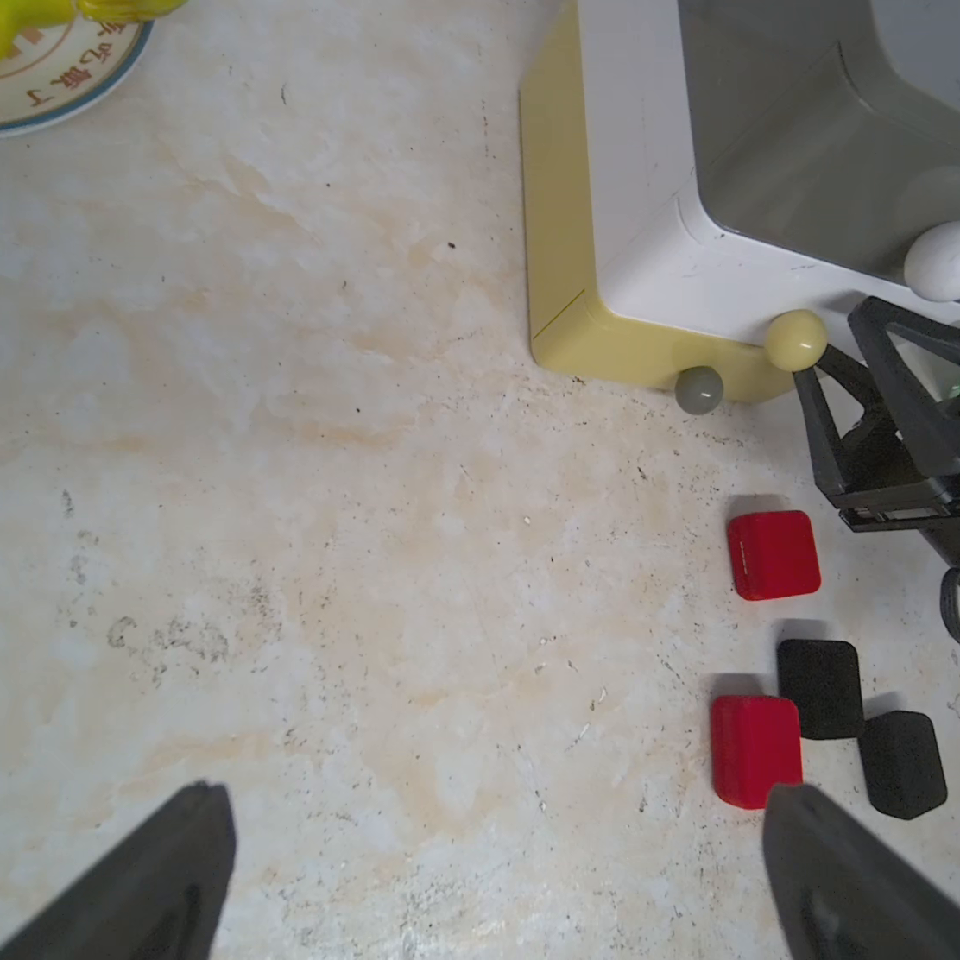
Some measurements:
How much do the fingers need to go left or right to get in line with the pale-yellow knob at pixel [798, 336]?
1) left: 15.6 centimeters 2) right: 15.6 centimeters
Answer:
2
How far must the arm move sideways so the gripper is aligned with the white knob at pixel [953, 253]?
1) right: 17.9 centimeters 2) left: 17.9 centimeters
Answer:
1
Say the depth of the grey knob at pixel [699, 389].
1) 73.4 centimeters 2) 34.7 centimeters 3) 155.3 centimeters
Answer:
2
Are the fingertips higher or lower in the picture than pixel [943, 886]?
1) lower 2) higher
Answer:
2
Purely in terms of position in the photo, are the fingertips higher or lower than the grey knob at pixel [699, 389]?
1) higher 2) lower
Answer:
2
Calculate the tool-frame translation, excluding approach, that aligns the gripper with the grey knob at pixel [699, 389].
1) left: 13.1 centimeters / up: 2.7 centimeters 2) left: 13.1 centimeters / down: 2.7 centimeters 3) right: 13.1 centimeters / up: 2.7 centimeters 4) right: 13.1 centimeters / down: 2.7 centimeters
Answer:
4
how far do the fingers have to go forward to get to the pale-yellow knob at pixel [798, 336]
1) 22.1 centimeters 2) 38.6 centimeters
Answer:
1
